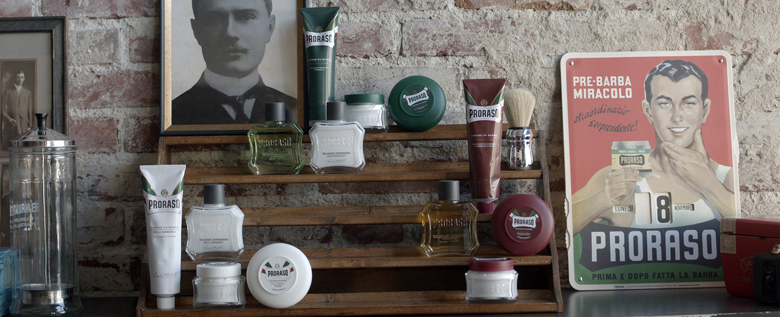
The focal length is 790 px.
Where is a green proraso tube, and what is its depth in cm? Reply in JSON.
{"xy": [319, 58], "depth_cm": 104.8}
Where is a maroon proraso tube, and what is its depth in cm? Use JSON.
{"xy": [483, 139], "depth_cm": 100.2}
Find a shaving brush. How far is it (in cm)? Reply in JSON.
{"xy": [519, 127], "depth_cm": 104.3}
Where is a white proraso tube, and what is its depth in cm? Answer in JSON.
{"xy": [164, 229], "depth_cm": 95.9}
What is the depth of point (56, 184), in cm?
98.7
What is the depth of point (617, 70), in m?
1.110
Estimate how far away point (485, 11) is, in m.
1.115
